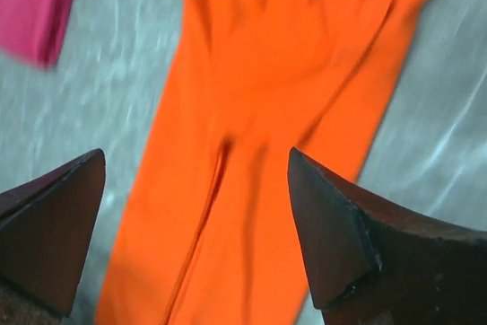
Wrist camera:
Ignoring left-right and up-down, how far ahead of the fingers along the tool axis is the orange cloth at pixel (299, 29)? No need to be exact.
I'd say 18 centimeters.
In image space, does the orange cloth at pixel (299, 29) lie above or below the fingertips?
In the camera image, the orange cloth at pixel (299, 29) is above the fingertips.
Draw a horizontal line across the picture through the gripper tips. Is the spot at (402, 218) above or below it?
The spot at (402, 218) appears below the gripper tips in the picture.
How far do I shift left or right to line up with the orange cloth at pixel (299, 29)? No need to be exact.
I'd say 9 centimeters right.
